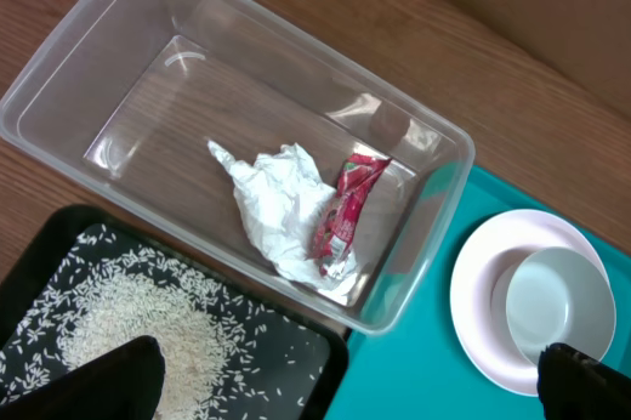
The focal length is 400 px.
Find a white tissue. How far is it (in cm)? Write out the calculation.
Location: (283, 194)
Endpoints: (247, 236), (329, 199)
Apparent size = √((329 − 247)² + (236 − 199)²) = 90 px
Physical size ≈ 8.2 cm
Distance = focal length × physical size / apparent size = 400 × 8.2 / 90 = 36.4 cm
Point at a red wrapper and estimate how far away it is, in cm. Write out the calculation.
Location: (364, 168)
Endpoints: (320, 271), (369, 157)
Apparent size = √((369 − 320)² + (271 − 157)²) = 124 px
Physical size ≈ 12.6 cm
Distance = focal length × physical size / apparent size = 400 × 12.6 / 124 = 40.6 cm
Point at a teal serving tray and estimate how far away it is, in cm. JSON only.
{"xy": [415, 392], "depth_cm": 38.4}
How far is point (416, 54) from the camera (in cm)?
44.7
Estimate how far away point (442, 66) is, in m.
0.451
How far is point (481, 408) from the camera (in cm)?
39.5
